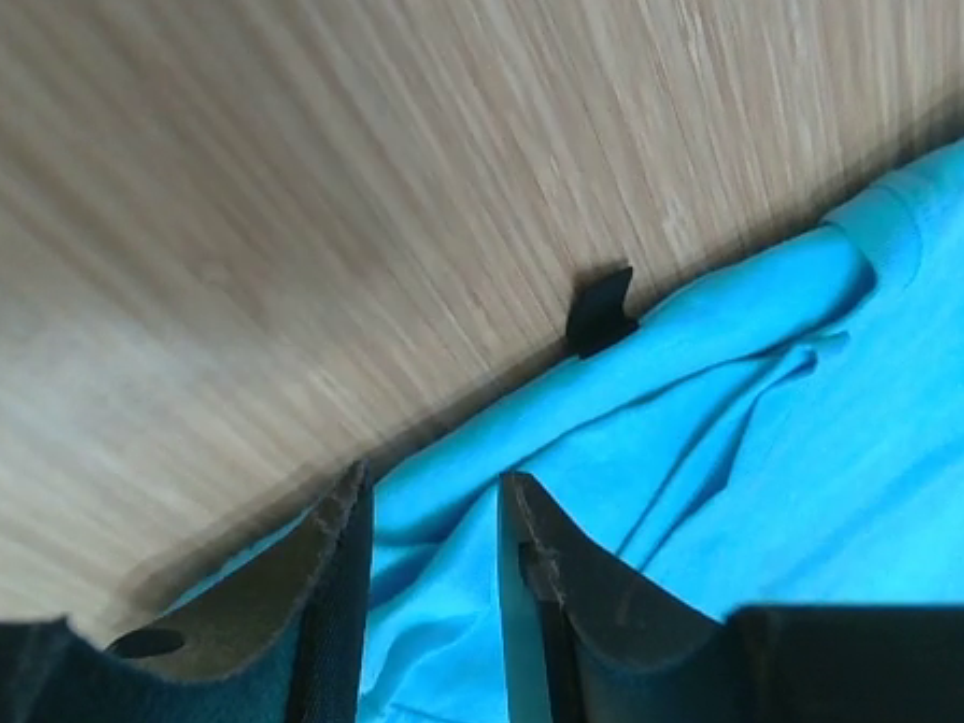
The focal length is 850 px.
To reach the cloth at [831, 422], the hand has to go right.
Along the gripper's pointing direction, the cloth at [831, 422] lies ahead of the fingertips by 0.086 meters.
